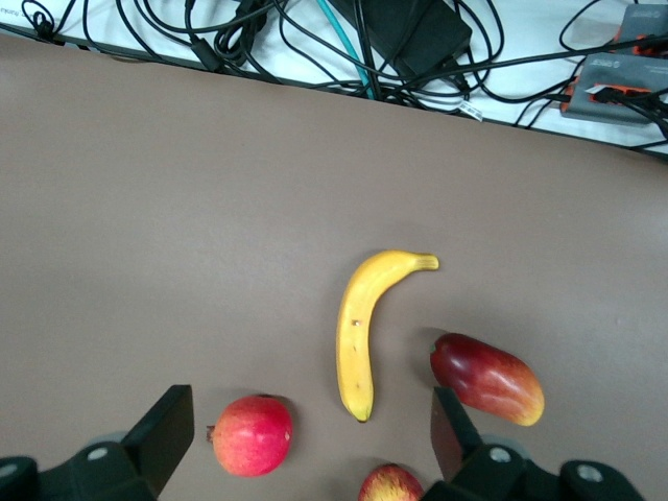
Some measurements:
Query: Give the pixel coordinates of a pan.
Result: I can't answer that: there isn't a pan in the photo.
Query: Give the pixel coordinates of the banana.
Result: x=360, y=329
